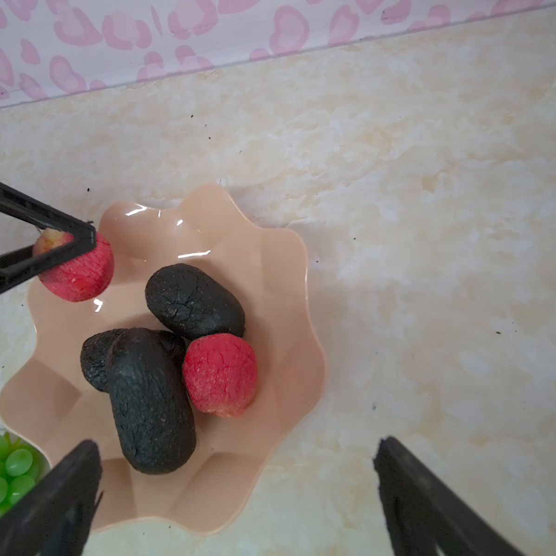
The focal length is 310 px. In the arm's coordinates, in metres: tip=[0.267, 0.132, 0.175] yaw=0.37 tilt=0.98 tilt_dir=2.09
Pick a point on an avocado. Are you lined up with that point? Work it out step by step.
Avocado: at (196, 307)
Where the gripper would land if lowered straight down: (274, 456)
Offset right in the image ≈ -0.054 m
Offset up in the image ≈ 0.098 m
Image right, in the arm's axes = (cos(yaw), sin(yaw)) = (cos(0.37), sin(0.37)) = (0.932, 0.362)
Image up, in the arm's axes = (-sin(yaw), cos(yaw)) = (-0.362, 0.932)
Move = offset right * image right + offset up * image up = -0.054 * (0.932, 0.362) + 0.098 * (-0.362, 0.932) = (-0.086, 0.072) m
Target = tip + move = (0.267, 0.132) + (-0.086, 0.072) = (0.181, 0.204) m
Length of the move = sqrt((-0.086)^2 + 0.072^2) = 0.112 m
Lined up (within 0.02 m)? 0.112 >= 0.02, so no
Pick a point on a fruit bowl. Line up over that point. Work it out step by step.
Fruit bowl: at (53, 410)
Where the gripper would land if lowered straight down: (274, 456)
Offset right in the image ≈ -0.171 m
Offset up in the image ≈ 0.032 m
Image right, in the arm's axes = (cos(yaw), sin(yaw)) = (cos(0.37), sin(0.37)) = (0.932, 0.362)
Image up, in the arm's axes = (-sin(yaw), cos(yaw)) = (-0.362, 0.932)
Move = offset right * image right + offset up * image up = -0.171 * (0.932, 0.362) + 0.032 * (-0.362, 0.932) = (-0.171, -0.032) m
Target = tip + move = (0.267, 0.132) + (-0.171, -0.032) = (0.096, 0.100) m
Length of the move = sqrt((-0.171)^2 + (-0.032)^2) = 0.174 m
Lined up to begin with (within 0.02 m)? 0.174 >= 0.02, so no
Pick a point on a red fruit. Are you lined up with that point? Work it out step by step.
Red fruit: at (220, 357)
Where the gripper would land if lowered straight down: (274, 456)
Offset right in the image ≈ -0.030 m
Offset up in the image ≈ 0.056 m
Image right, in the arm's axes = (cos(yaw), sin(yaw)) = (cos(0.37), sin(0.37)) = (0.932, 0.362)
Image up, in the arm's axes = (-sin(yaw), cos(yaw)) = (-0.362, 0.932)
Move = offset right * image right + offset up * image up = -0.030 * (0.932, 0.362) + 0.056 * (-0.362, 0.932) = (-0.048, 0.041) m
Target = tip + move = (0.267, 0.132) + (-0.048, 0.041) = (0.219, 0.173) m
Length of the move = sqrt((-0.048)^2 + 0.041^2) = 0.063 m
Lined up (within 0.02 m)? 0.063 >= 0.02, so no
